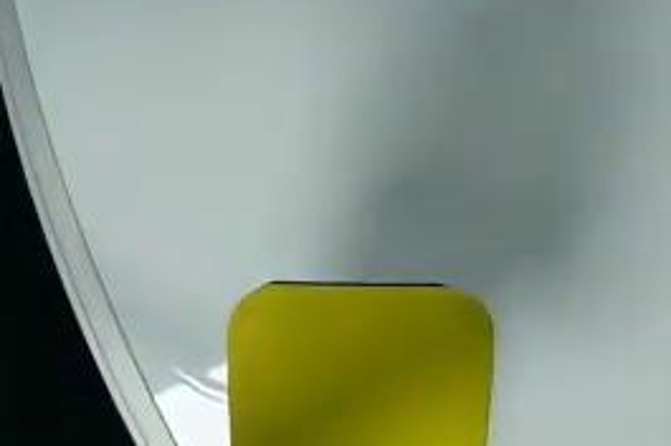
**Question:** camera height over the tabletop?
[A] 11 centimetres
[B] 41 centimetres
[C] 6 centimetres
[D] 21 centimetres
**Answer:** [D]

